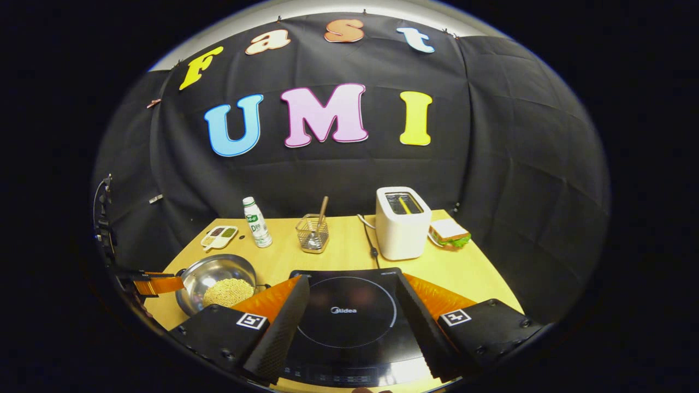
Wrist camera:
Going straight from the sandwich at pixel [449, 232] to the spot at pixel [441, 90] covers 80.5 centimetres.
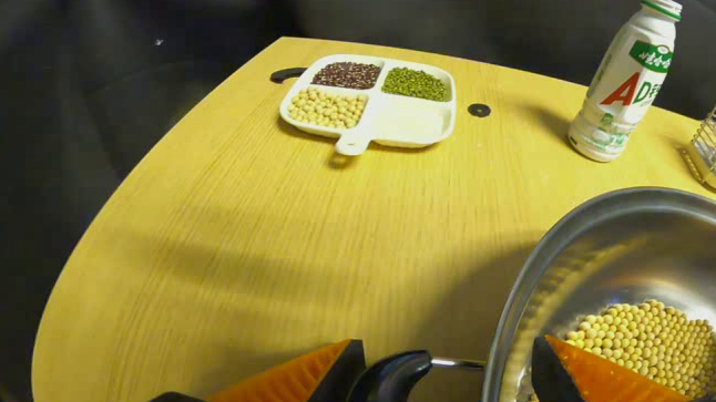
Going straight from the soybeans at pixel [640, 344] to the stainless steel pot at pixel [662, 245] covers 8.0 centimetres.
